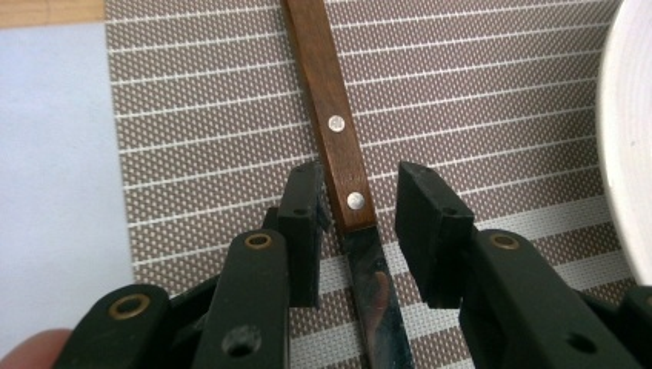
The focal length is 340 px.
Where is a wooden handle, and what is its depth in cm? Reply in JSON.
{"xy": [306, 19], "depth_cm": 11.8}
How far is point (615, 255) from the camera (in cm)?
13.3
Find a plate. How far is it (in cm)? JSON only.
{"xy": [626, 69], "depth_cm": 11.2}
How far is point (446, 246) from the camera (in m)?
0.072
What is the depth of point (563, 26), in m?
0.154
